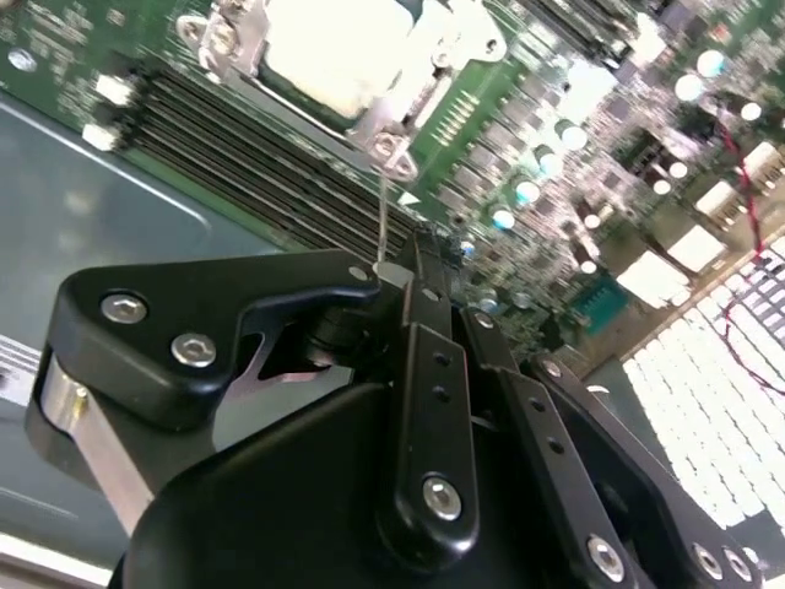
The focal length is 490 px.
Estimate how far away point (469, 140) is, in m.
0.19
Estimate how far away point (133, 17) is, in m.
0.17
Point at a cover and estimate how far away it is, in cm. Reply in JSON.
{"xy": [411, 92], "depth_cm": 17.9}
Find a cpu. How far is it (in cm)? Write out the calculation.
Location: (333, 50)
Edge pixels: (265, 59), (404, 59)
Apparent size = 404 - 265 = 139 px
True size ≈ 4.9 cm
Depth = focal length × true size / apparent size = 490 × 4.9 / 139 = 17.3 cm
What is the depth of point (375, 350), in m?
0.11
